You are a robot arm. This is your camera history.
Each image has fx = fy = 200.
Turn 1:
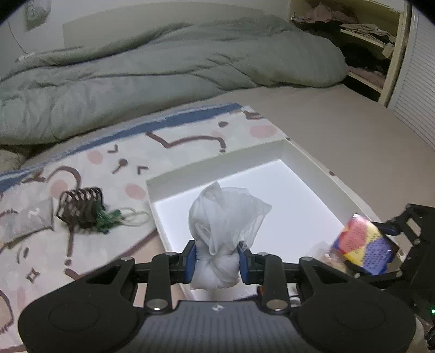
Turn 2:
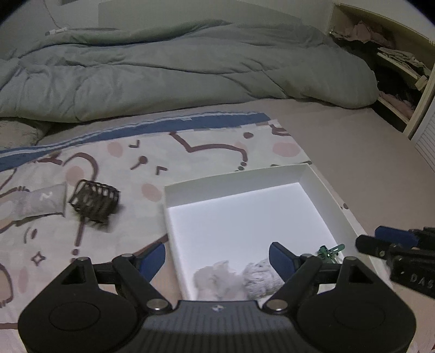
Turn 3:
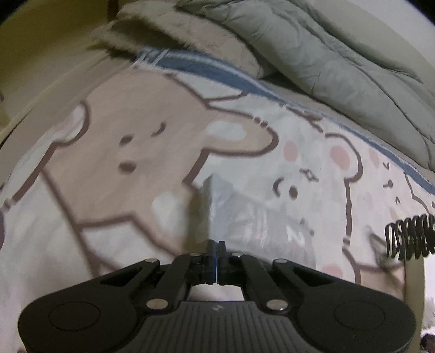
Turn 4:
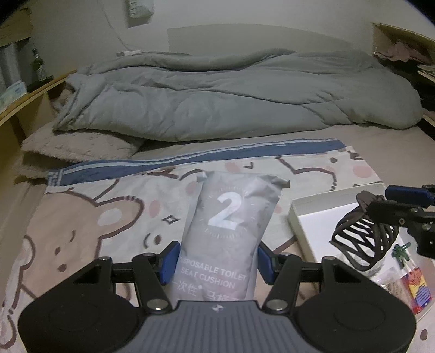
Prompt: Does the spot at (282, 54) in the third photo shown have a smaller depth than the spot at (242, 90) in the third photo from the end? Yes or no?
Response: yes

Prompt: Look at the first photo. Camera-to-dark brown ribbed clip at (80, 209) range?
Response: ~25.9 centimetres

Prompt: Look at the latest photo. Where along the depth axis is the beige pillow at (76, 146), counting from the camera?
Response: ~48.5 centimetres

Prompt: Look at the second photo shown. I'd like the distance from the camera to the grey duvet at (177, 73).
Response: ~51.0 centimetres

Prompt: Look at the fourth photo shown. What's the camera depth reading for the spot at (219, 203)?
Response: ~13.8 centimetres

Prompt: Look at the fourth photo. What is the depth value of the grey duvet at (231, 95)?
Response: ~62.9 centimetres

